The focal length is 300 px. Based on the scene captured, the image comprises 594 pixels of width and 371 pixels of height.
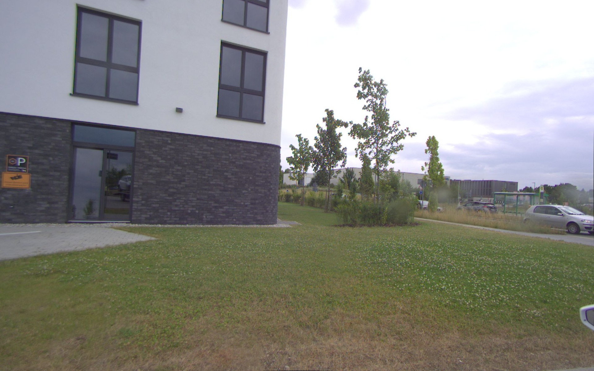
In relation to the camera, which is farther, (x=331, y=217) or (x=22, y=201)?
(x=331, y=217)

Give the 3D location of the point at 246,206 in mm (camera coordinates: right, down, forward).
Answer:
(-1903, 639, 10922)

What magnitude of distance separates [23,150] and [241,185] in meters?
6.09

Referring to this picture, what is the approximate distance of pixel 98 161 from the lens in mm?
9231

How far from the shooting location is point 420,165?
23649 millimetres

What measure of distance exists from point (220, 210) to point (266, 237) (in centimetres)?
335

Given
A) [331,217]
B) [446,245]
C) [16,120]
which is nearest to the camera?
[446,245]

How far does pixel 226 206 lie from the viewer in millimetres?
10626

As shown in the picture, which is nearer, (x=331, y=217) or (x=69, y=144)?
(x=69, y=144)

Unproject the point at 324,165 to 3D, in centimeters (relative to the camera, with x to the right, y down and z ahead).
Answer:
(165, -140, 1997)

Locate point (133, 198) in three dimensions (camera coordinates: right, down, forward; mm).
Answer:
(-5146, 316, 9468)

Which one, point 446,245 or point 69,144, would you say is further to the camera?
point 69,144

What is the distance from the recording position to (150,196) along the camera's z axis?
9.67 meters

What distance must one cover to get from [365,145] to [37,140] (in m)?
11.4

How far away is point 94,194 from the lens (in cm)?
945

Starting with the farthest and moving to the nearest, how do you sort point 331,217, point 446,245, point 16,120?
point 331,217, point 16,120, point 446,245

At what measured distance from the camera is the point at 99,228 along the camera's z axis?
8.08m

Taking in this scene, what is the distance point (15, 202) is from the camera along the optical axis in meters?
8.32

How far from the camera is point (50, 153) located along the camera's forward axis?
8593 mm

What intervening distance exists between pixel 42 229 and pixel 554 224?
2116cm

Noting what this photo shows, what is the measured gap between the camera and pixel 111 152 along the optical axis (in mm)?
9580

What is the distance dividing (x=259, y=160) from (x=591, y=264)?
9197 millimetres

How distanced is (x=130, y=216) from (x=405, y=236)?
8.29 meters
